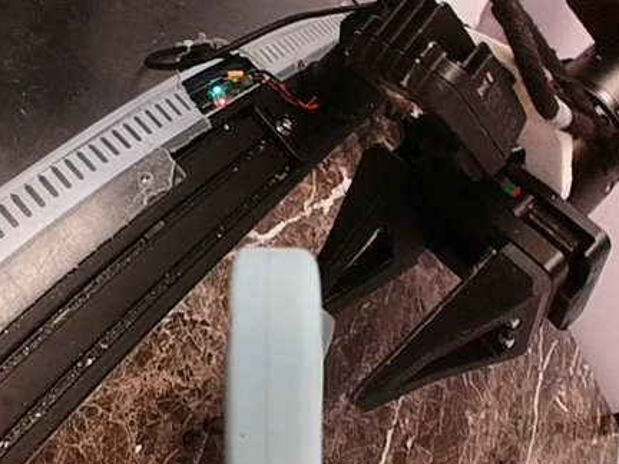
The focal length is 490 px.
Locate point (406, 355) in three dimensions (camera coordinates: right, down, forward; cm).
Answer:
(3.3, 4.2, 16.1)

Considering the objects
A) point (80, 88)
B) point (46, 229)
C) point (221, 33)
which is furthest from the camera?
point (221, 33)

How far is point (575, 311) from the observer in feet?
0.56

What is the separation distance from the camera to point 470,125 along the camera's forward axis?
0.376 ft

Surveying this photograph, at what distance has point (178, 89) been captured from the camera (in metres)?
0.36

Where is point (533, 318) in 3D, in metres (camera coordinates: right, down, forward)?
(0.082, 0.030, 0.164)

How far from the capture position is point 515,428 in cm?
48.6

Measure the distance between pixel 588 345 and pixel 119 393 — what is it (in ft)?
2.44

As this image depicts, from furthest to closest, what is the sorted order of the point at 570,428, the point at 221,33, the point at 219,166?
the point at 570,428, the point at 221,33, the point at 219,166

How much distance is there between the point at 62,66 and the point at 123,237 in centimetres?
13.6

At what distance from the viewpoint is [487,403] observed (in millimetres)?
469

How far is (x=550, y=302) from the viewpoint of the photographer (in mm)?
168

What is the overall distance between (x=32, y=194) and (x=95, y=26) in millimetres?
156

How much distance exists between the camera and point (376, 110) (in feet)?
1.73

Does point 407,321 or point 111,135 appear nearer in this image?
point 111,135

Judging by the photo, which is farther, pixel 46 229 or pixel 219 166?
pixel 219 166

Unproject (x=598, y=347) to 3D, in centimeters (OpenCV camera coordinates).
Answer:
(48.4, 18.0, 70.7)

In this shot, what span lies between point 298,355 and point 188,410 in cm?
24.5

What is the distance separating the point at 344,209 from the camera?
0.623 feet

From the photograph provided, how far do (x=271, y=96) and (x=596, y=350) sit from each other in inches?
26.20

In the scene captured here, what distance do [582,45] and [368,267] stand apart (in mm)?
496

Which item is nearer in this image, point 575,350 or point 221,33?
point 221,33

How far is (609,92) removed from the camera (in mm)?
176
